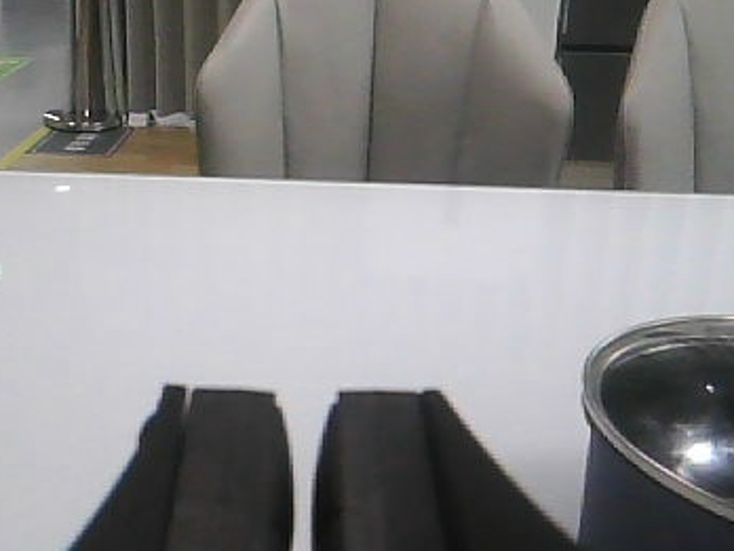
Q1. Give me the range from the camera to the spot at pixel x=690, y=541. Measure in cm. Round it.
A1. In camera coordinates, the spot at pixel x=690, y=541 has a depth of 34 cm.

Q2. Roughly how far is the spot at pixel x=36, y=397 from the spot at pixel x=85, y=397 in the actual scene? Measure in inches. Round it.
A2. The distance from the spot at pixel x=36, y=397 to the spot at pixel x=85, y=397 is 1 in.

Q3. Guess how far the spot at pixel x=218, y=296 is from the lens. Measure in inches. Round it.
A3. The spot at pixel x=218, y=296 lies at roughly 27 in from the camera.

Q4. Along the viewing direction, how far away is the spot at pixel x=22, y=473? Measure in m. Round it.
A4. The estimated depth of the spot at pixel x=22, y=473 from the camera is 0.48 m.

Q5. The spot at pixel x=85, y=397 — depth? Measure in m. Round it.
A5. From the viewpoint of this photo, the spot at pixel x=85, y=397 is 0.54 m away.

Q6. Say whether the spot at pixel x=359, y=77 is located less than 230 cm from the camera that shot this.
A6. yes

